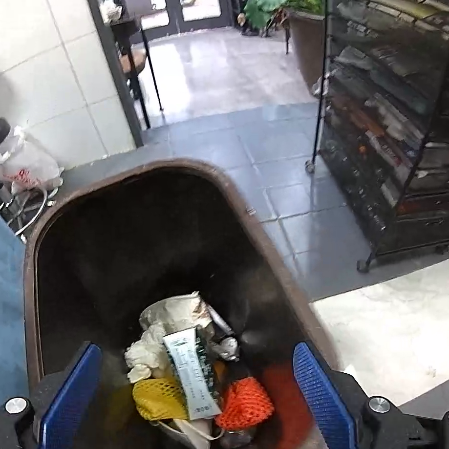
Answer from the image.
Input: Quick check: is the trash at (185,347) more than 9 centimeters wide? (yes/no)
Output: No
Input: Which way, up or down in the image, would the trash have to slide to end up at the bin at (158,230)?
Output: up
